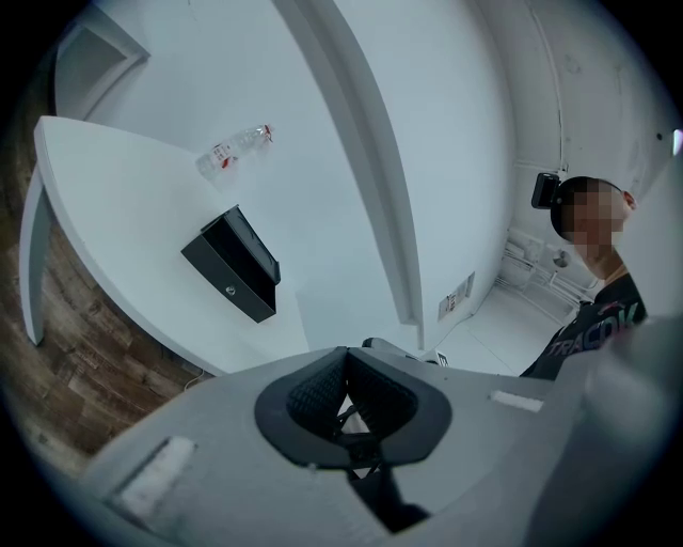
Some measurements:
Pixel (239,348) and the box located at (233,262) differ in depth, and the closer of them is pixel (239,348).
The 3D distance between the box located at (233,262) and pixel (331,129) comes to 25.2 inches.
Checking pixel (432,334) against pixel (327,239), the one with less depth is pixel (327,239).
Pixel (239,348) and pixel (432,334) are 75.5 inches apart.
In camera coordinates, pixel (398,389) has a depth of 2.5 inches.
Pixel (331,129) appears at a camera distance of 21.4 inches.
From the lens, pixel (353,196) is about 28.6 inches away.
